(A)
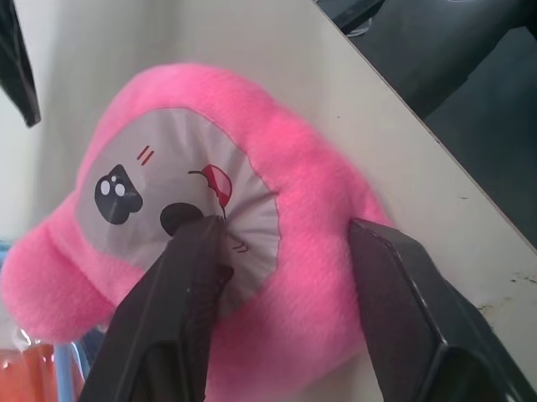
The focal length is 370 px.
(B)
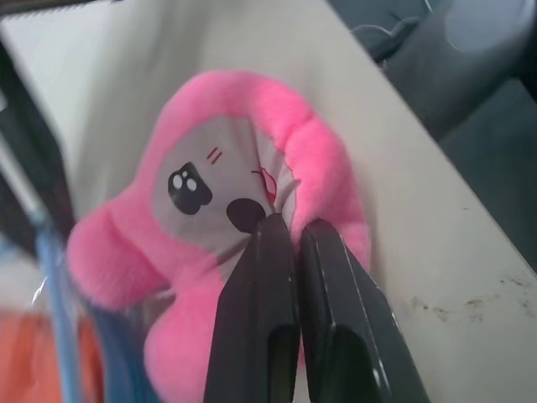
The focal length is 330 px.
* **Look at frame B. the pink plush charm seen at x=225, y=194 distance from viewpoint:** 10 cm
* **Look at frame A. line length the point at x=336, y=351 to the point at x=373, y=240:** 3 cm
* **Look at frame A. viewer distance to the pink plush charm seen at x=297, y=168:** 10 cm
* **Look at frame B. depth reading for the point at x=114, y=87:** 21 cm
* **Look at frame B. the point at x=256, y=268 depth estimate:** 7 cm
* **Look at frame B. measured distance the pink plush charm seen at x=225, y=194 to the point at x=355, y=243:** 4 cm
